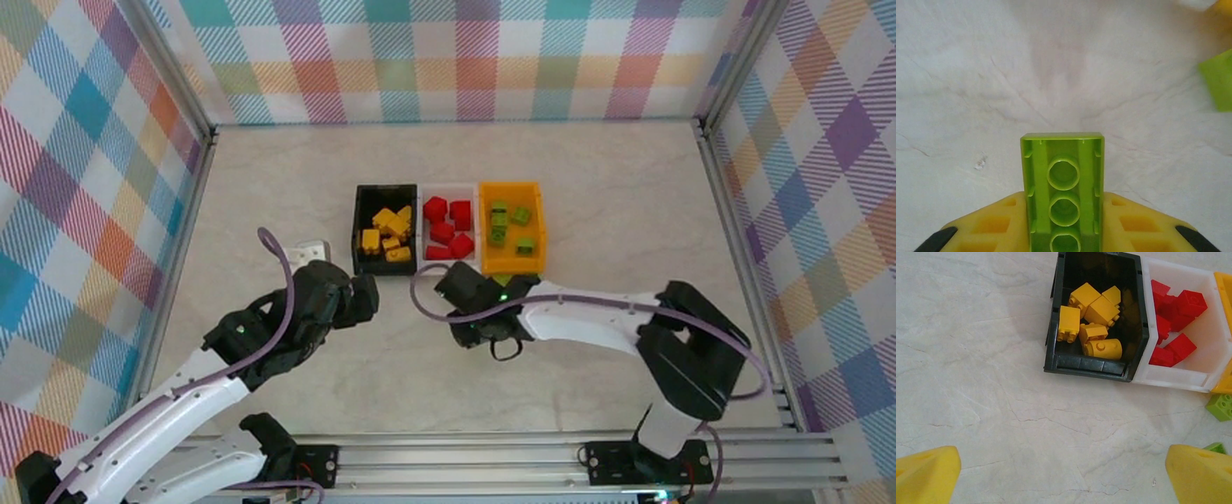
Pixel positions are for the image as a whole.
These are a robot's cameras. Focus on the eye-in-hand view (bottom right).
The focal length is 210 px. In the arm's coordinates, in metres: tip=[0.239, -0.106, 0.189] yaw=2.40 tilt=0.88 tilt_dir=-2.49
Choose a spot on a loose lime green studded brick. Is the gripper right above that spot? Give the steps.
Loose lime green studded brick: at (1222, 406)
Where the gripper would land: (1032, 462)
Offset right in the picture: about 0.269 m
Offset up in the picture: about 0.072 m
Picture right, in the arm's axes = (cos(yaw), sin(yaw)) = (cos(2.40), sin(2.40)) = (-0.737, 0.675)
Picture up, in the arm's axes = (-sin(yaw), cos(yaw)) = (-0.675, -0.737)
Move = offset right * picture right + offset up * picture up = 0.269 * (-0.737, 0.675) + 0.072 * (-0.675, -0.737) = (-0.247, 0.129) m
Goal = tip + move = (0.239, -0.106) + (-0.247, 0.129) = (-0.008, 0.023) m
Distance to move = sqrt((-0.247)^2 + 0.129^2) = 0.279 m
Lined up (within 0.02 m)? 0.279 >= 0.02, so no
